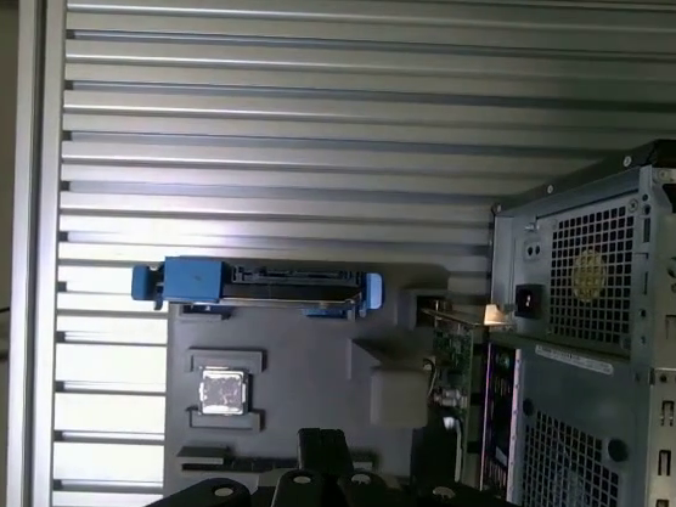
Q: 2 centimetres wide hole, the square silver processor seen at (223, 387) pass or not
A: no
